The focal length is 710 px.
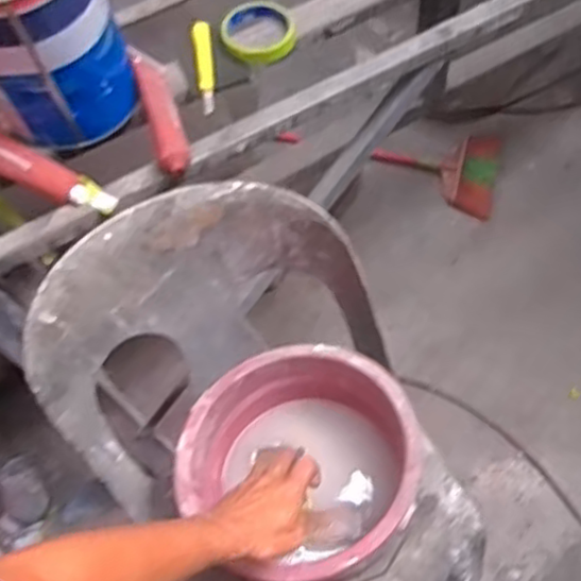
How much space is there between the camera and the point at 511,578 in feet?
4.360

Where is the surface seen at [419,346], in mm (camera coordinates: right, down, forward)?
(300, 132, 1603)

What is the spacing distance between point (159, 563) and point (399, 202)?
140.2cm

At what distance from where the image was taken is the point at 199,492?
0.846 m

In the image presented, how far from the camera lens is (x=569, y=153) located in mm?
1808

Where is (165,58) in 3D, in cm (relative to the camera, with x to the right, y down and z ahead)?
(-15.7, -30.1, 98.2)

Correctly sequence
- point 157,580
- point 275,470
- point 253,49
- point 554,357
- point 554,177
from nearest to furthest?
point 157,580
point 275,470
point 253,49
point 554,357
point 554,177

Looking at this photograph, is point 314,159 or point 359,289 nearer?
point 359,289

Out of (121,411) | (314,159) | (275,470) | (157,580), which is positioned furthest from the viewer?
(314,159)

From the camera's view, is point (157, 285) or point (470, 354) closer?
point (157, 285)

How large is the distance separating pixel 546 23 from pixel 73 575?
4.915 feet

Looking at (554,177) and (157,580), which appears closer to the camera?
(157,580)

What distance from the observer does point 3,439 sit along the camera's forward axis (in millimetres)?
1650

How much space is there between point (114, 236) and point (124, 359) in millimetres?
870

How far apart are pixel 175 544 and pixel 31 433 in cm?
117.4

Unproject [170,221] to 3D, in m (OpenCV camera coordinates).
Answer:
(-0.129, -0.075, 0.830)

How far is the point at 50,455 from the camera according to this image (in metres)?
1.577

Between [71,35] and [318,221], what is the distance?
0.315 metres

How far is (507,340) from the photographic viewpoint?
1600mm

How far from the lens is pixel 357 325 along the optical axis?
96.7 cm

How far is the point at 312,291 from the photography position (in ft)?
5.613

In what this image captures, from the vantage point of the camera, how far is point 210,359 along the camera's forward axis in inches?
39.63

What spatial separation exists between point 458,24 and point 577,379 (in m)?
0.907
